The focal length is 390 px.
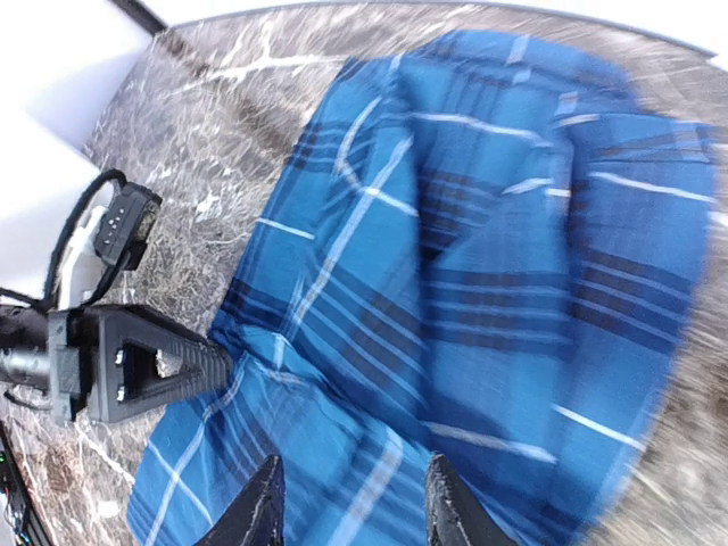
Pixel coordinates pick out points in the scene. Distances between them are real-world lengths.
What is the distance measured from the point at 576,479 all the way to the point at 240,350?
200mm

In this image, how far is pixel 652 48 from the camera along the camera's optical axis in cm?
18.9

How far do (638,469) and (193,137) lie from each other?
0.439 meters

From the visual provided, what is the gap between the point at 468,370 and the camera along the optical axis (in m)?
0.181

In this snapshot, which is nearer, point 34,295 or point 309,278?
point 309,278

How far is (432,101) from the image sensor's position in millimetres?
228

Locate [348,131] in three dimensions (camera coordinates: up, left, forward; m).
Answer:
(0.093, 0.003, 0.242)

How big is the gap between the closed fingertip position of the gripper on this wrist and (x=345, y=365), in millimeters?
99

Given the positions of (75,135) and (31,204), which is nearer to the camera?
(31,204)

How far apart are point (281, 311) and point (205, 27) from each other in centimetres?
45.2

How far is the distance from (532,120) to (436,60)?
0.274 ft

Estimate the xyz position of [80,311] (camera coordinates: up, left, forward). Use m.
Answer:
(-0.022, 0.158, 0.186)

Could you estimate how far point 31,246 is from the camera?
1.059 feet

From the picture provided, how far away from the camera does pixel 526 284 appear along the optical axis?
172 millimetres

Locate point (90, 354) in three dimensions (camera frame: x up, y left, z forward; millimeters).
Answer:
(-44, 144, 176)

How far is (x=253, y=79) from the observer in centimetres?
34.4

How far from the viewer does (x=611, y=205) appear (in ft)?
0.557

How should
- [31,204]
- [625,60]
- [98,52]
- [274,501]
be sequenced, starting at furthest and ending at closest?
[98,52], [31,204], [625,60], [274,501]

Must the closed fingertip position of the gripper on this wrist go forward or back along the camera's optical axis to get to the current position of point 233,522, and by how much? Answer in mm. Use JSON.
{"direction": "back", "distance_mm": 32}

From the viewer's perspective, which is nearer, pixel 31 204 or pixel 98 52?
pixel 31 204

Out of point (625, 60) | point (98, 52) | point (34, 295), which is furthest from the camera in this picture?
point (98, 52)

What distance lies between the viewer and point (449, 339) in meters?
0.190

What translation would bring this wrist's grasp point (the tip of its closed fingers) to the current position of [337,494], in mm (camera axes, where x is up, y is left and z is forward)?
(-55, 8, 74)

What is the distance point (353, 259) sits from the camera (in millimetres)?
207

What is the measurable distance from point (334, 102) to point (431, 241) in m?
0.128

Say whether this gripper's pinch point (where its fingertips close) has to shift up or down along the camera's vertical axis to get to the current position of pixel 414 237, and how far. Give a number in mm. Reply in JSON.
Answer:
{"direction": "up", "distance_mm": 71}

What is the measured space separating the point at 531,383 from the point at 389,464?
7.5cm
